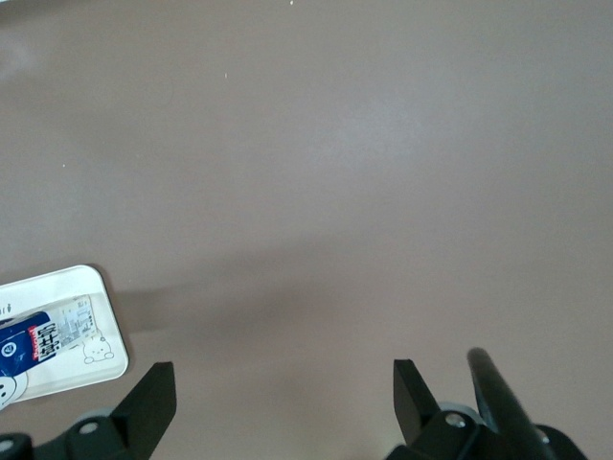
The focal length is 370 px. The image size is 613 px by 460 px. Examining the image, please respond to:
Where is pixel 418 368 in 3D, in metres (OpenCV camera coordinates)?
(0.198, 0.248, 0.668)

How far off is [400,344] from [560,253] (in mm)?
315

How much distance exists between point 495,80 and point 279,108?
0.35 metres

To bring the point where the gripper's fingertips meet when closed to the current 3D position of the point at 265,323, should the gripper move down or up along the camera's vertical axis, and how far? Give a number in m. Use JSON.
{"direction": "down", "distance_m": 0.107}

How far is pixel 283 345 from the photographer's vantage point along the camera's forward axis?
0.68 meters

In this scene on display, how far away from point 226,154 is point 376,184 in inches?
10.27

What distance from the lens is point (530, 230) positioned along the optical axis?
0.62 meters

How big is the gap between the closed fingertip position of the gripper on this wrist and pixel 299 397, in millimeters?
580

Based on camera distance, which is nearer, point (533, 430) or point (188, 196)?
point (533, 430)

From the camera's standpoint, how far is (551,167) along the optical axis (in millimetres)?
609

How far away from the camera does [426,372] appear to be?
669mm

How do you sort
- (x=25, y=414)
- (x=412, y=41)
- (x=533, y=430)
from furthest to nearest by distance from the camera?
(x=25, y=414) → (x=412, y=41) → (x=533, y=430)

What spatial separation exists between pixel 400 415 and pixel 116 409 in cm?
9.6

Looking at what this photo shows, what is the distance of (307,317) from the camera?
0.67m

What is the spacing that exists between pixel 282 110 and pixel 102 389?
2.036 ft

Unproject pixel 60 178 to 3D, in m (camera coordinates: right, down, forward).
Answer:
(-0.441, -0.094, 0.652)

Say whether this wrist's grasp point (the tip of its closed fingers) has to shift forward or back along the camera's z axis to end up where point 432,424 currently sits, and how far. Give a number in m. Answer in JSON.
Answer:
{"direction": "back", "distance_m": 0.061}

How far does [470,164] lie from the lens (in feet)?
2.02

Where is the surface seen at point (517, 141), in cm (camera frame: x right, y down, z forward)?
(34.4, -14.9, 60.6)

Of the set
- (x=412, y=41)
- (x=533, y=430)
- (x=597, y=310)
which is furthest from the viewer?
(x=597, y=310)

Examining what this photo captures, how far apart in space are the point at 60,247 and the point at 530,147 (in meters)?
0.84

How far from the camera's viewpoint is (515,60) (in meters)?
0.59

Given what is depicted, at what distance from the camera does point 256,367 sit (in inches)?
26.91

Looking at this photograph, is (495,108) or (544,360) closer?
(495,108)

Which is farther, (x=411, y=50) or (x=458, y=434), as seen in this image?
(x=411, y=50)

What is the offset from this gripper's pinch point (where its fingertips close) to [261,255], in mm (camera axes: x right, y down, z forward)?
(-72, -18, 490)

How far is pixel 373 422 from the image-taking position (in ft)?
2.25
